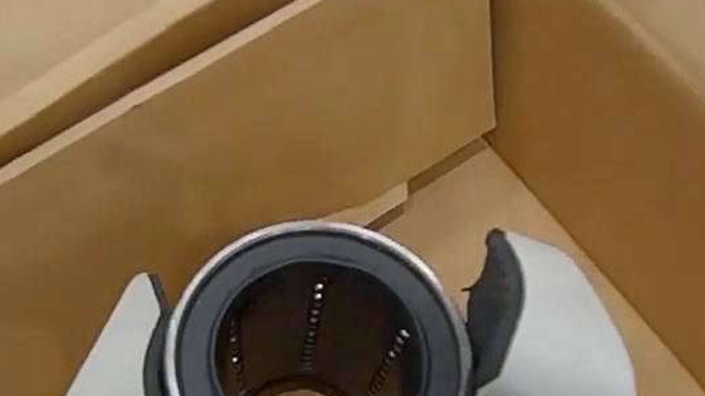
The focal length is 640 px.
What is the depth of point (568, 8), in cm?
13.4
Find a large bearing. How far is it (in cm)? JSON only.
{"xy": [342, 314], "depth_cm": 12.1}
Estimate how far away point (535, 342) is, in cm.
9.3
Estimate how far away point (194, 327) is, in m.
0.103
